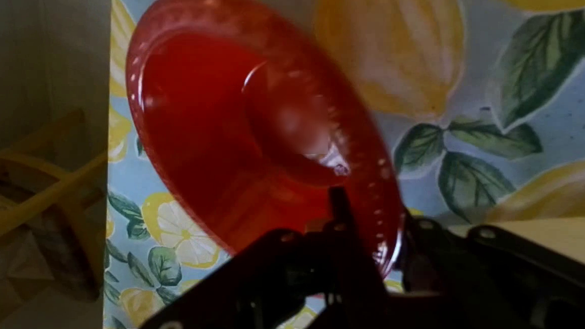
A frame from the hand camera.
1. Could you estimate how far pixel (574, 140) is from the camera? Answer in millimeters. Reply in plain English.
149 millimeters.
2. Is it pixel (483, 175) or pixel (12, 96) that's farther from the camera? Reply in plain English.
Pixel (12, 96) is more distant.
3. Estimate the camera's range to pixel (541, 67). Answer in millimeters. Reply in plain English.
About 141 millimeters.
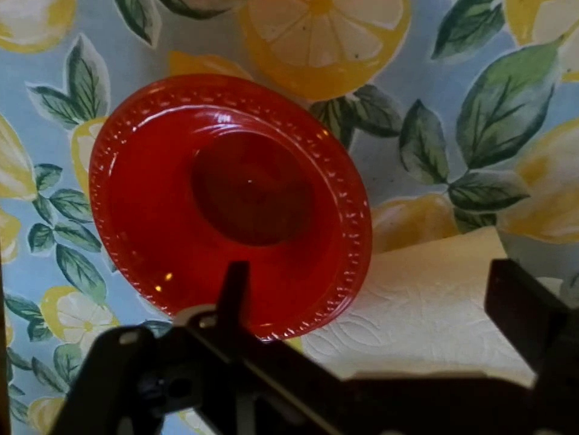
4. Could you estimate how far pixel (211, 106) is from the camera? Answer in millimeters. Reply in plain English.
189 millimeters.
5. Is it pixel (400, 197) or pixel (201, 331) that's farther from the camera? Reply in plain English.
Pixel (400, 197) is more distant.
6. Estimate the camera's range to pixel (337, 212). Answer in millimeters. Reply in plain English.
About 195 millimeters.
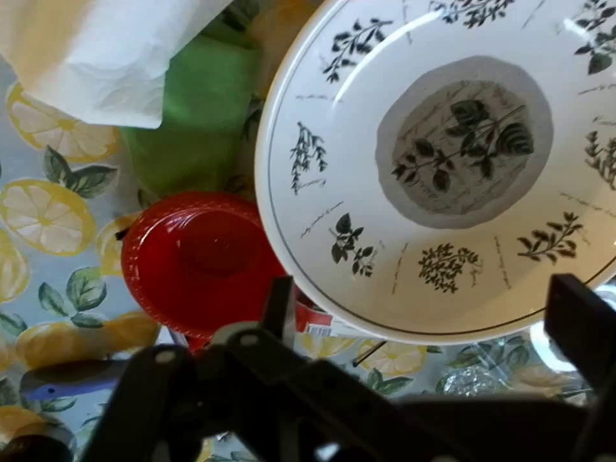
7. Could you estimate how far pixel (234, 270) is from the camera? Answer in millimeters. Reply in plain English.
439 millimeters.
8. Is it pixel (527, 387) or pixel (525, 165) that's farther from the camera? Reply in plain English.
Pixel (527, 387) is more distant.
9. Estimate the camera's range to pixel (223, 192). Answer in millimeters. Reply in plain English.
About 373 millimeters.
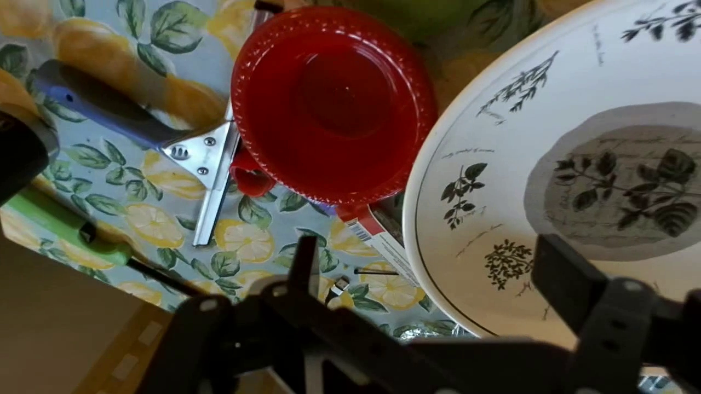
10. Could you estimate how far pixel (108, 258) is from the camera? Answer in millimeters. Reply in plain English.
511 millimeters.
11. Is it pixel (53, 354) or pixel (283, 59) that's farther from the camera? Reply in plain English.
Pixel (53, 354) is more distant.
12. Estimate the camera's range to pixel (566, 102). Answer in millimeters. Reply in plain English.
About 265 millimeters.
